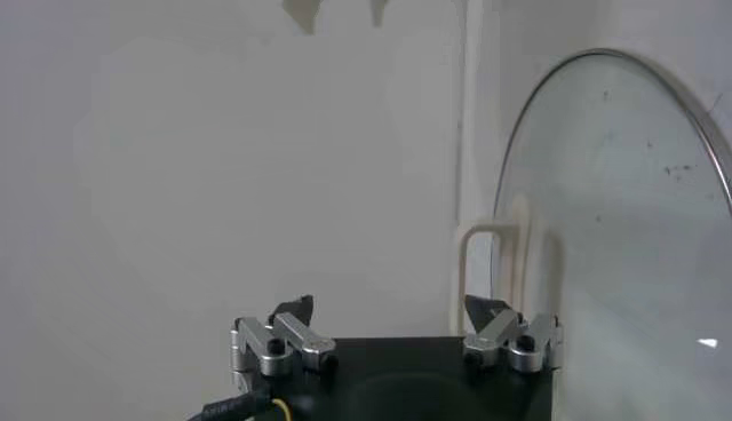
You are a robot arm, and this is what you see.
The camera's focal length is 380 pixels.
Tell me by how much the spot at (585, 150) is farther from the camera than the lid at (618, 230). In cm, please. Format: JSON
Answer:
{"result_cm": 3.2}
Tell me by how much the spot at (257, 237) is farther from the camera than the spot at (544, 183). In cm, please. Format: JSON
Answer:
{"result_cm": 37.6}
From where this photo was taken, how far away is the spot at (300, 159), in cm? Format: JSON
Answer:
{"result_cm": 62.7}
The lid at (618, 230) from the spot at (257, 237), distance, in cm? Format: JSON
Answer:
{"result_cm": 56.0}
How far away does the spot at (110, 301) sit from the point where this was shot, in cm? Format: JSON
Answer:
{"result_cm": 68.1}
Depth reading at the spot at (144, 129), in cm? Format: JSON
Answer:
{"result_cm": 63.3}
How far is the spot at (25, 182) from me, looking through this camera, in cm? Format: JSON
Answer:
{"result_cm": 65.4}
